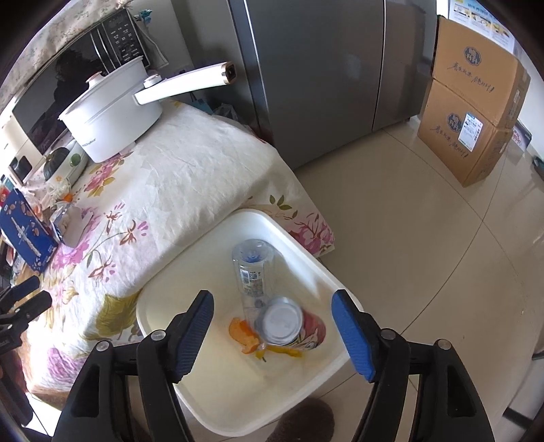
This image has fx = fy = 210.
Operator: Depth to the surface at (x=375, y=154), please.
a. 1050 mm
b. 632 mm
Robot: b. 632 mm
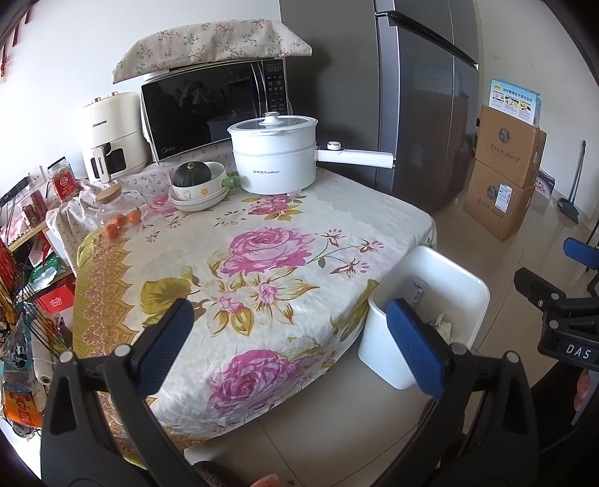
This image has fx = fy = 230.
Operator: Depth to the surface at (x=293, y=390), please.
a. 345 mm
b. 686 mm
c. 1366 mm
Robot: a. 345 mm
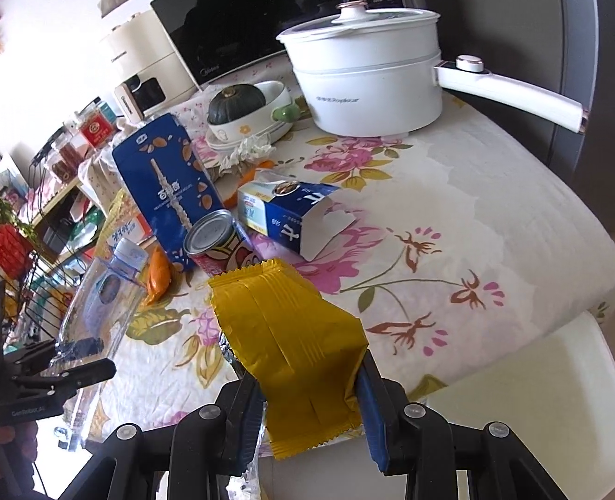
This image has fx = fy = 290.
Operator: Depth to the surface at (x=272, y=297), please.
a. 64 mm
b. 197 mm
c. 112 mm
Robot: c. 112 mm
